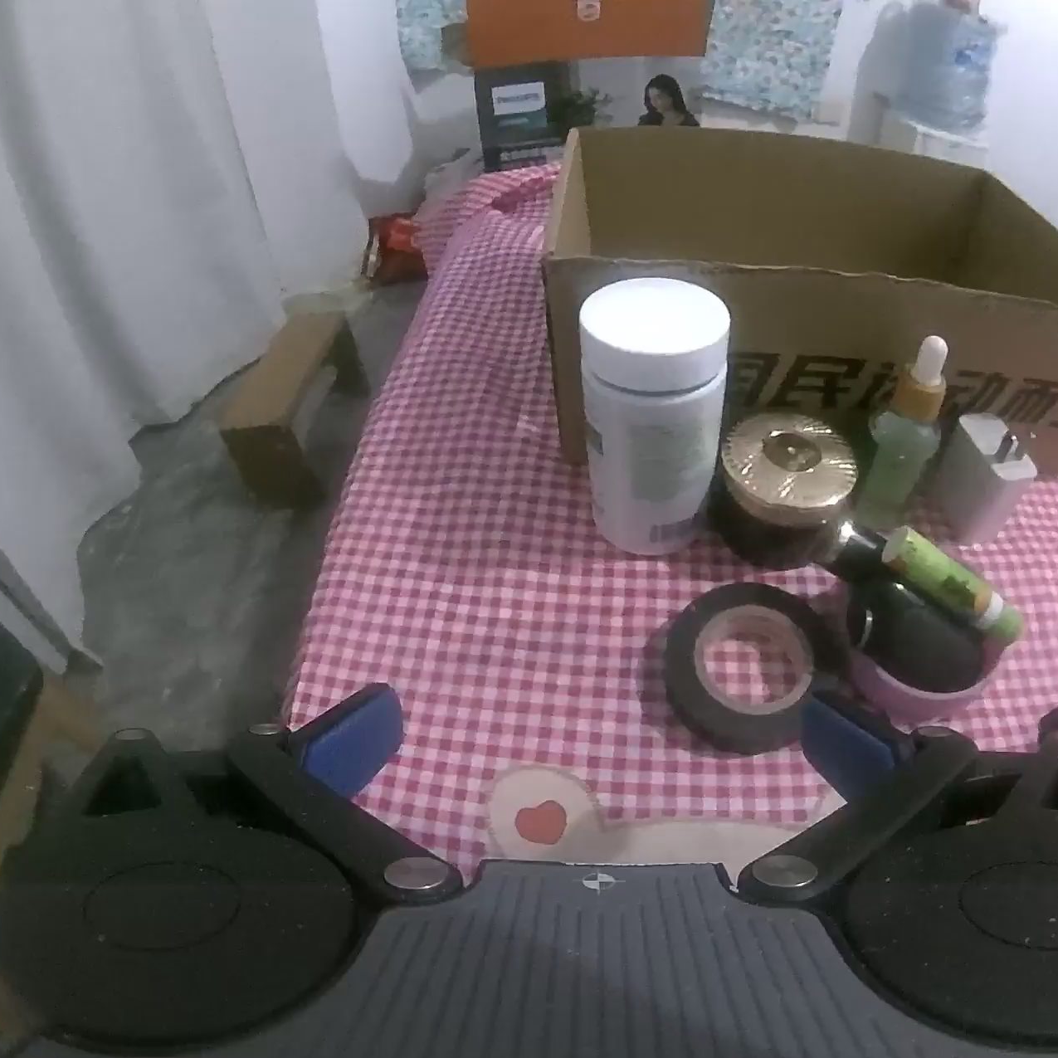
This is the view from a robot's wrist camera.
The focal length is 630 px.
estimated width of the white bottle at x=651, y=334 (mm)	45
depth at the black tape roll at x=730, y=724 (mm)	197
